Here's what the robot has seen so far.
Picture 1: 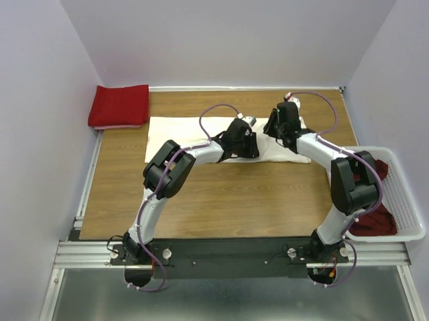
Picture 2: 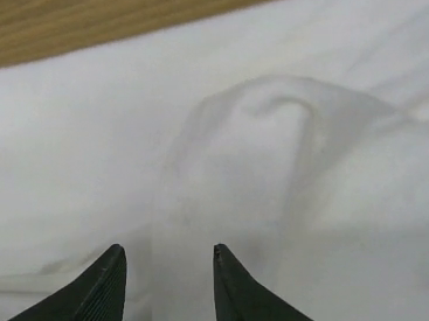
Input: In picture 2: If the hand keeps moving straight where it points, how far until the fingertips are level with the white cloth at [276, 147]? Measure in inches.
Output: 3.3 inches.
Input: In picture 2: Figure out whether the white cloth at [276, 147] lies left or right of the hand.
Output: Right.
